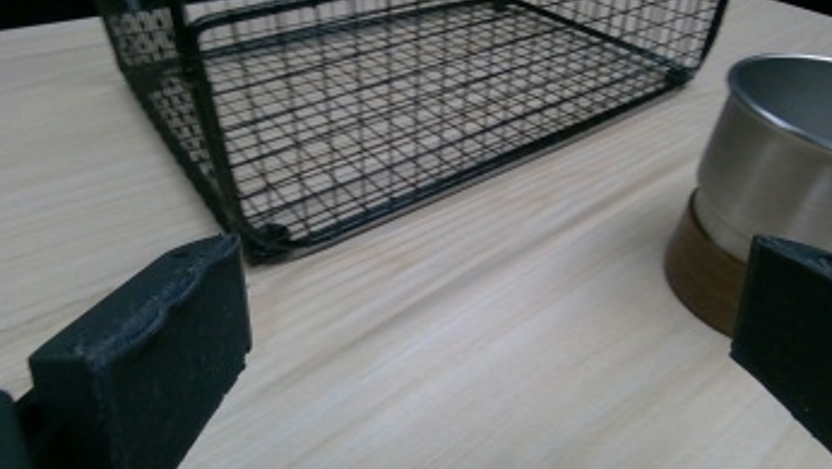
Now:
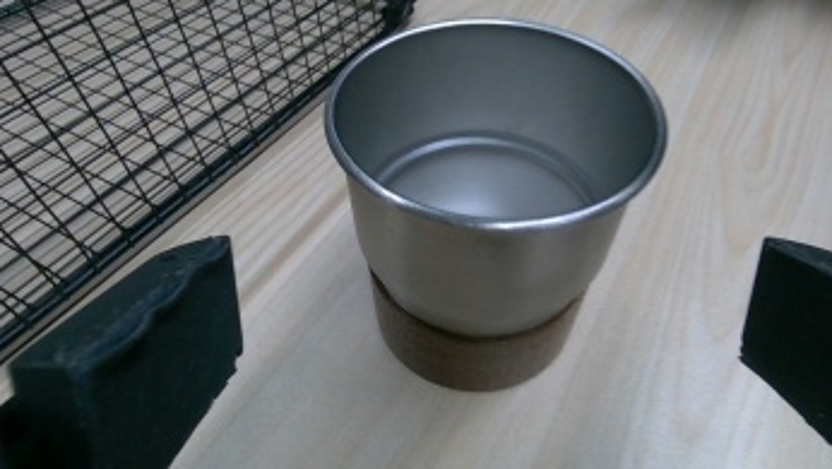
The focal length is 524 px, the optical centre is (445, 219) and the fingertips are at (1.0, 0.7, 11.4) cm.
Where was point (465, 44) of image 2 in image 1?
[816, 74]
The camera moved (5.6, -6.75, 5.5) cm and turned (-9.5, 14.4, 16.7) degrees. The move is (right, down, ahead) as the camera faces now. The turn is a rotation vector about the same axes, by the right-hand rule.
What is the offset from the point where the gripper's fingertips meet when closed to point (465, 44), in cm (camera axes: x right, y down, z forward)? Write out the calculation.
In image 1: (816, 74)
Lens distortion: small
Corrected for the turn = (816, 74) rotated by (9.5, -14.4, -16.7) degrees = (602, -79)
Disparity in x = 602 - 465 = 137 px
Pixels from centre = 602 - 445 = 157 px
Depth = (focal length * move right - pixels from centre * move ahead) / disparity = (524 * 5.6 - 157 * 5.5) / 137 = (2934.4 - 863.5) / 137 = 2070.9 / 137 = 15.1 cm
Right of the camera = (x - centre x) * depth / focal length = (465 - 445) * 15.1 / 524 = 0.6 cm
Down from the camera = (y - centre y) * depth / focal length = (44 - 219) * 15.1 / 524 = -5.0 cm
From the fingertips = (right, down, depth) - fingertips = (0.6, -5.0, 15.1) - (1.0, 0.7, 11.4) = (-0.4, -5.7, 3.7) cm
Between the fingers? no
